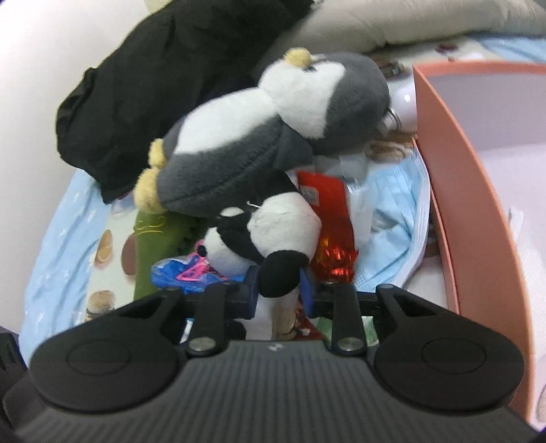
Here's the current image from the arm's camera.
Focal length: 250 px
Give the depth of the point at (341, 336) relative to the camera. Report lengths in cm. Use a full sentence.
The photo places the point at (341, 336) at a depth of 6.1cm.
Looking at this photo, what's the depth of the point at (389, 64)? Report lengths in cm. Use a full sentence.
The estimated depth of the point at (389, 64) from the camera is 37.1cm.
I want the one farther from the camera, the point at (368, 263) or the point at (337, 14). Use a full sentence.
Ranking the point at (368, 263) and the point at (337, 14) by depth, the farther comes out as the point at (337, 14).
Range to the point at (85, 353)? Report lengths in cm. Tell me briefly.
The camera depth at the point at (85, 353) is 4.2cm.
